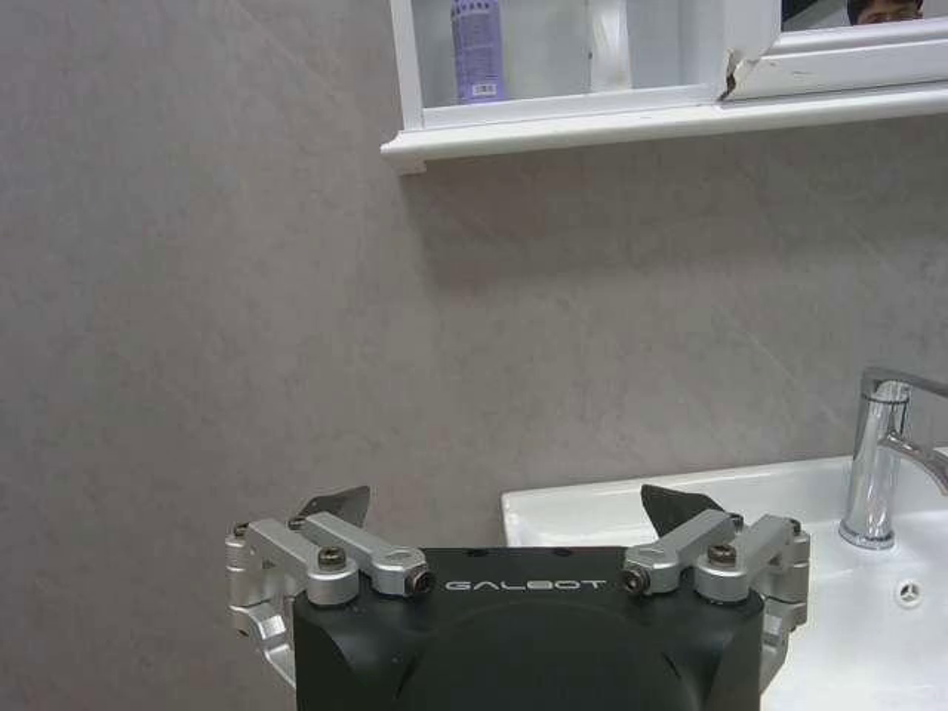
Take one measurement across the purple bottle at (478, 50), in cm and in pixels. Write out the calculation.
Actual size ≈ 4.1 cm
Edge pixels: (454, 52), (500, 49)
Size in pixels = √((500 − 454)² + (52 − 49)²) = 46 px
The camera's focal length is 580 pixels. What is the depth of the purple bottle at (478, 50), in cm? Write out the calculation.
Depth = focal length × actual size / size in pixels = 580 × 4.1 / 46 = 51.7 cm
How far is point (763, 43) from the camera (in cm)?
48.6
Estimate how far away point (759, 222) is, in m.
0.631
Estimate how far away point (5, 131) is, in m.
0.593
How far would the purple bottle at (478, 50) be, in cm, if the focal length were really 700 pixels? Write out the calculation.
Depth = focal length × actual size / size in pixels = 700 × 4.1 / 46 = 62.4 cm
